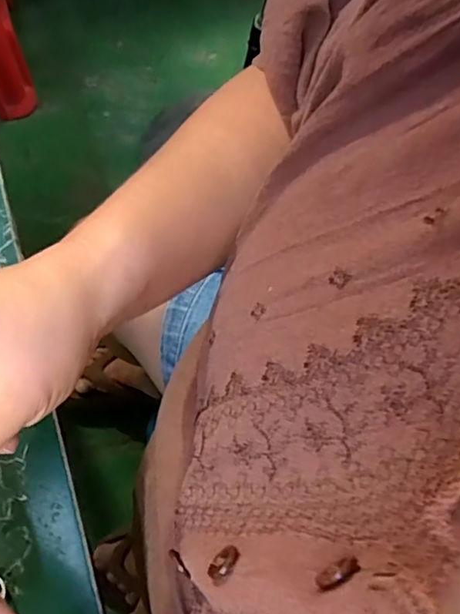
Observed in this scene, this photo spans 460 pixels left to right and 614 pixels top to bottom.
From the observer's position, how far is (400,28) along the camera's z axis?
0.192m

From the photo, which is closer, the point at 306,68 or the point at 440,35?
the point at 440,35

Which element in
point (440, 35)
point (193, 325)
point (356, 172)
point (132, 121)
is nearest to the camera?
point (440, 35)

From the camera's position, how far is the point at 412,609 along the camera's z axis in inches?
5.43

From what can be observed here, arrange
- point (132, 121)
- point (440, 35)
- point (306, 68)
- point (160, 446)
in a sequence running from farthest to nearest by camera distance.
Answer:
point (132, 121)
point (160, 446)
point (306, 68)
point (440, 35)

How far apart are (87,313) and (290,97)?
0.155 meters

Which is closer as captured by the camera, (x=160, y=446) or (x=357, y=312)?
(x=357, y=312)

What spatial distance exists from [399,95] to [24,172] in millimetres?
1118

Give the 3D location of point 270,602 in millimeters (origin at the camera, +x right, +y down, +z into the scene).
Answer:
(10, 84, 169)

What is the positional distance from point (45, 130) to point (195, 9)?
62.8cm

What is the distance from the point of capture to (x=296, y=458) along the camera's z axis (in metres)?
0.201

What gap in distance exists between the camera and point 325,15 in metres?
0.288

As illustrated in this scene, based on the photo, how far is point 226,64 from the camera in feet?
4.423

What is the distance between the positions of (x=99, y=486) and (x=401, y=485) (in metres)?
0.856

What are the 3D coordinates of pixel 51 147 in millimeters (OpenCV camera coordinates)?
(-398, -356, 1191)

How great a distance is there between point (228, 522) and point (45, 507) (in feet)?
0.458

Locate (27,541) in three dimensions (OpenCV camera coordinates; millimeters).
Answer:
(-109, 125, 293)

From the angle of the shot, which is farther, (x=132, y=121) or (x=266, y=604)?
(x=132, y=121)

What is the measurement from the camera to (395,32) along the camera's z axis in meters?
0.193

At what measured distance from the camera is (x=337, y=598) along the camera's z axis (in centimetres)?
15.4

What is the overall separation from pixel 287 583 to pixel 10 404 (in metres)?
0.101

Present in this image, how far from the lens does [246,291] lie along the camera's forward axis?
0.231m

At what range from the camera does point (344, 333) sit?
19.4 cm
